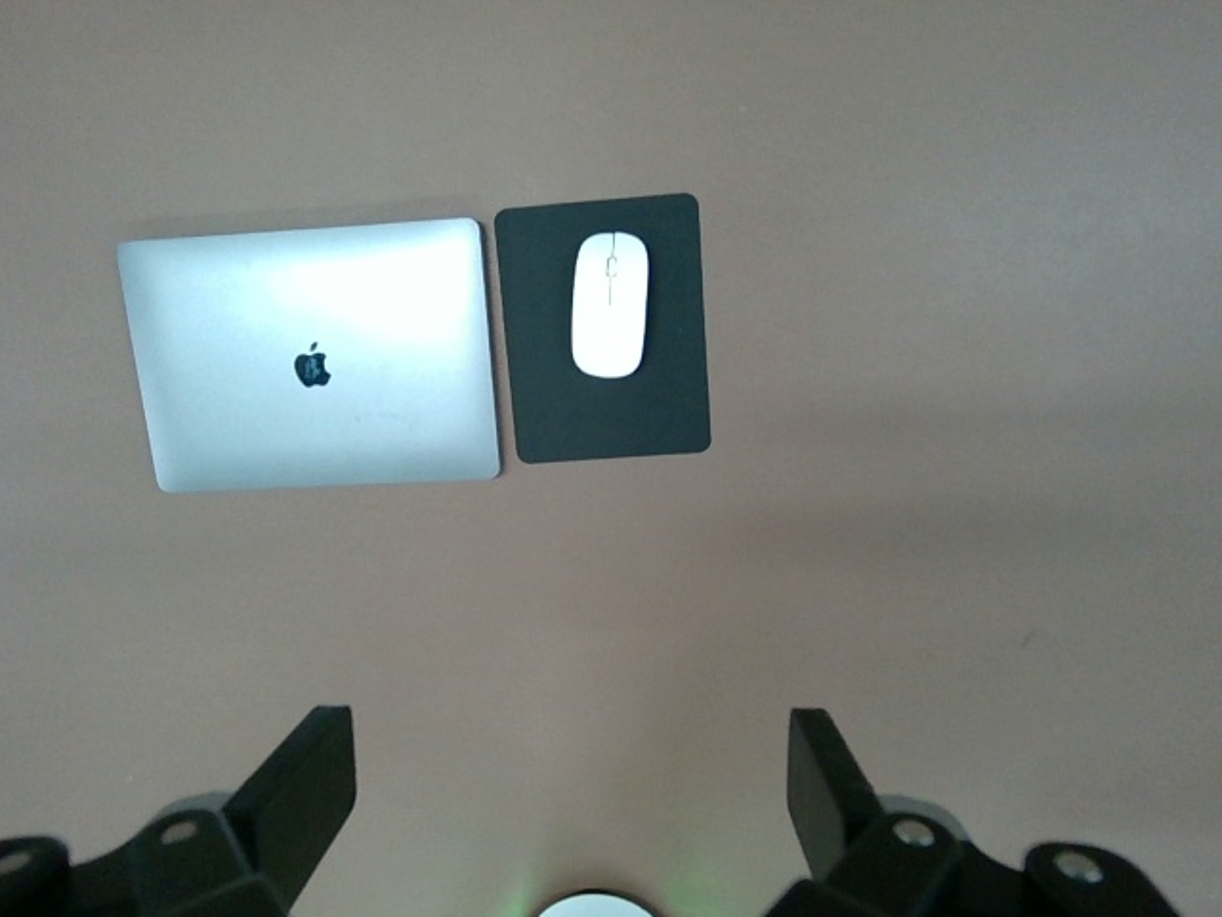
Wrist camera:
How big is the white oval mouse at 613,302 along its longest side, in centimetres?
I'd guess 11 centimetres.
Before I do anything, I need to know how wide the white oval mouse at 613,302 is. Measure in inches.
Around 2 inches across.
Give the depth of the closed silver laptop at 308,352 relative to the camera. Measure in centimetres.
Its depth is about 61 centimetres.
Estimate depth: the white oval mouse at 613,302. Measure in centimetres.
Approximately 59 centimetres.
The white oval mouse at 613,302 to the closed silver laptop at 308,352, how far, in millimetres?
approx 258 millimetres
